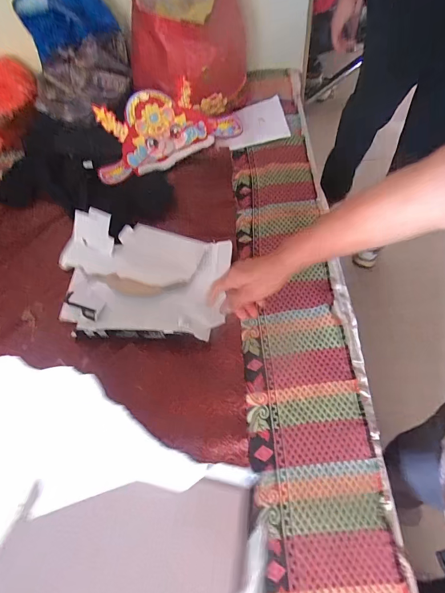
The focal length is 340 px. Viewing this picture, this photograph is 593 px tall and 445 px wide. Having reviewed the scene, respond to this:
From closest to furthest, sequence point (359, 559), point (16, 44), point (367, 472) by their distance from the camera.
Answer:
point (359, 559) → point (367, 472) → point (16, 44)

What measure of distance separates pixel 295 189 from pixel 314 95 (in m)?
1.216

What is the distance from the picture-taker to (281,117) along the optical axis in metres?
1.006

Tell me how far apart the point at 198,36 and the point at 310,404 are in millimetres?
856

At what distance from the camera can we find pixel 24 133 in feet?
3.424

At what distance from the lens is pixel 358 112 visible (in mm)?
1207

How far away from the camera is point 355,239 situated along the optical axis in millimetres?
383

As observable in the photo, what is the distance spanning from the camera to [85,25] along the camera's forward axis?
0.919m

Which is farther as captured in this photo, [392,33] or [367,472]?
[392,33]

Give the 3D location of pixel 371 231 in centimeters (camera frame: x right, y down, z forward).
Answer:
(16.4, -7.2, 37.3)

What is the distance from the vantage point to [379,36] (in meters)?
0.970

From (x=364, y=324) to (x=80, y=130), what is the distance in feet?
3.822

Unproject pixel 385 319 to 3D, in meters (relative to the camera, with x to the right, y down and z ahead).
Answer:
(0.607, 0.086, 1.250)

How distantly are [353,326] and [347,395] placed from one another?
0.495ft

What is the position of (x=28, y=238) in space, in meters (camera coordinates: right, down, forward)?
(-0.513, -0.154, 0.893)

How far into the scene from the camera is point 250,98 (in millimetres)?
1059

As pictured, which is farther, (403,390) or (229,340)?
(403,390)

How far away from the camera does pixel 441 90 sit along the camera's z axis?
1223mm

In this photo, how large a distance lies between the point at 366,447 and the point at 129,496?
1.656 ft

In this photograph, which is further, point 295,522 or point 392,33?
point 392,33

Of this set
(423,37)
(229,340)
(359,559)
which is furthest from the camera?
(423,37)

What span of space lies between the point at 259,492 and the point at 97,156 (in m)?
1.051

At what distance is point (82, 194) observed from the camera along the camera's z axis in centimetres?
111.4
